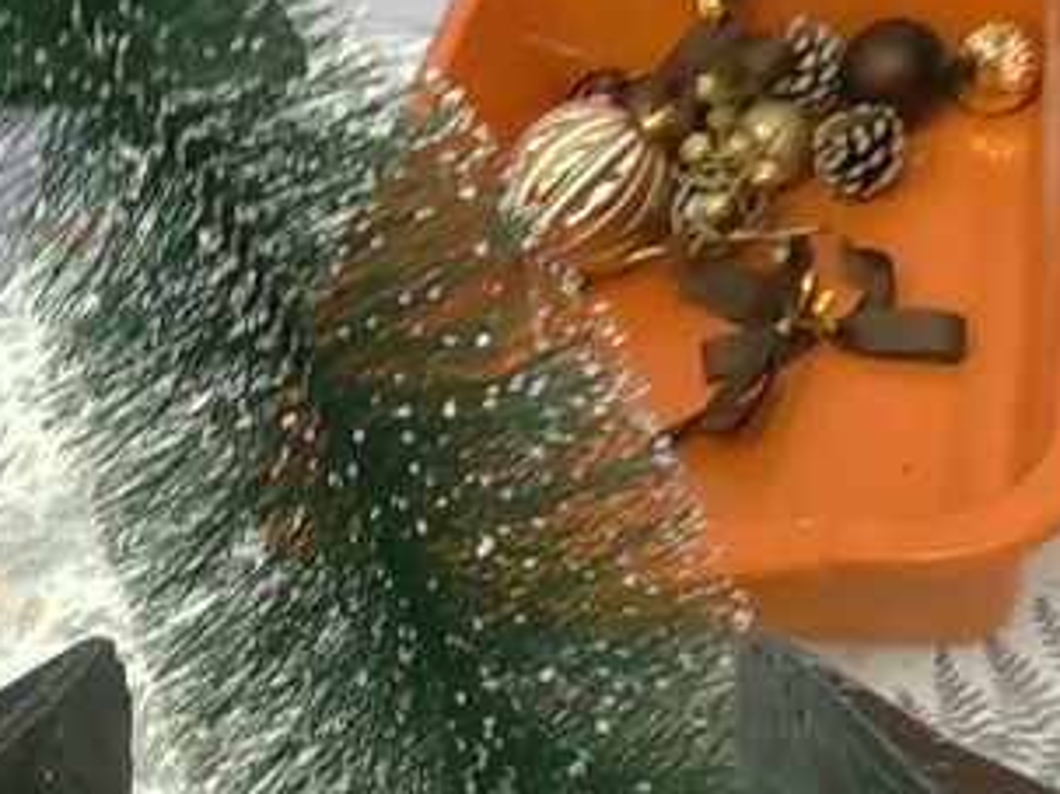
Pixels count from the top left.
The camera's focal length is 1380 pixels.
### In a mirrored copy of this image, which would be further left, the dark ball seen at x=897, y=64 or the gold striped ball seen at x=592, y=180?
The dark ball

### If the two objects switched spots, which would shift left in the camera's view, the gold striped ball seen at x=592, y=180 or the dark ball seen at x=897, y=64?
The dark ball

